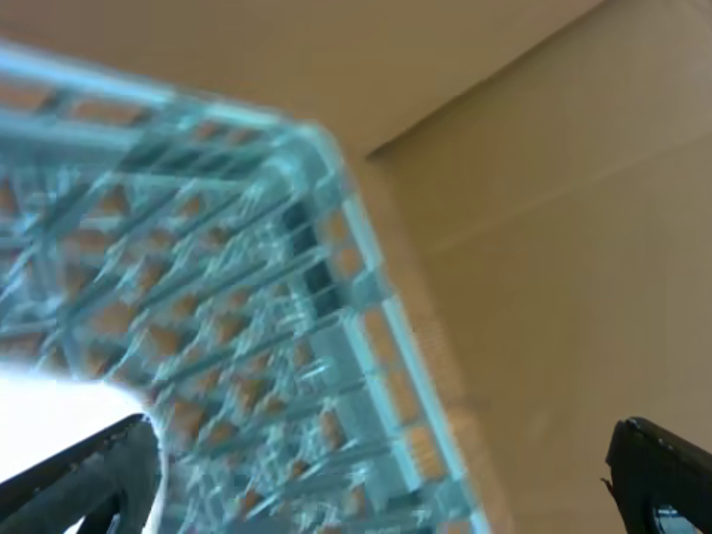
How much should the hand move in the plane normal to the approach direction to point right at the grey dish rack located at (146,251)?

left 0.169 meters / down 0.061 meters

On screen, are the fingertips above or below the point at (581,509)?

above

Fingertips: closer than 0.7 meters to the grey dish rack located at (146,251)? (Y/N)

Y

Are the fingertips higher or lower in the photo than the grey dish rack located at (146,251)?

lower

